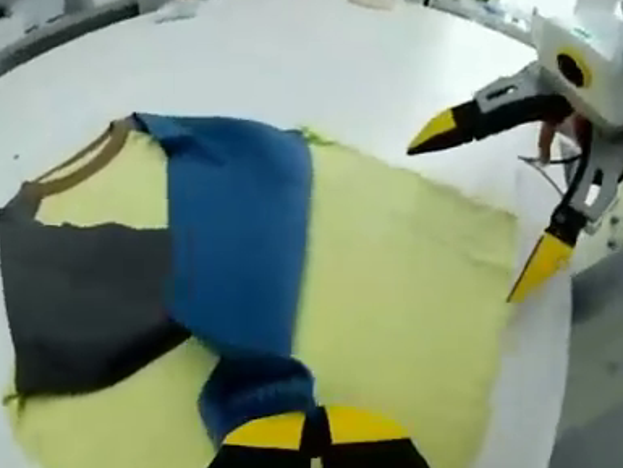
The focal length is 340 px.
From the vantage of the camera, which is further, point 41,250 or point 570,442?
point 41,250

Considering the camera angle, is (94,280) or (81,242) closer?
(94,280)

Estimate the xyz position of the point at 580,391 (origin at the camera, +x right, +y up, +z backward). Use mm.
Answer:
(203, -117, -180)

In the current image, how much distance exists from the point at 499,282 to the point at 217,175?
0.248 metres

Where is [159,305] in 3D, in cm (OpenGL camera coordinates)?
(-9.0, -4.1, -18.7)

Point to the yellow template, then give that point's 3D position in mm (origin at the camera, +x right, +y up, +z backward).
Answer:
[398, 300], at (58, -44, -222)

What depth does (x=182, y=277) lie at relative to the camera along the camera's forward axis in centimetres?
20.9

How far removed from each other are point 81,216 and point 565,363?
0.402m

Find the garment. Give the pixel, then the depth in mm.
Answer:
(164, 259), 216 mm

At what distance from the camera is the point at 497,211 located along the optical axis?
11.81 inches

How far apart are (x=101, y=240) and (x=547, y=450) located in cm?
34.4

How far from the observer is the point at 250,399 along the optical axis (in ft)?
0.396

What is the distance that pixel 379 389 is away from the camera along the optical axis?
7.00 inches

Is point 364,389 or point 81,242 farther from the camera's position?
point 81,242

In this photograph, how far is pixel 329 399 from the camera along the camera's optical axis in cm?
17.2

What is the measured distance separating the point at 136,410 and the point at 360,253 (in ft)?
0.593

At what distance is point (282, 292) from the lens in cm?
21.2

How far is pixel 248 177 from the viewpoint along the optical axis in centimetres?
28.0

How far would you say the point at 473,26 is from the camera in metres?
1.274
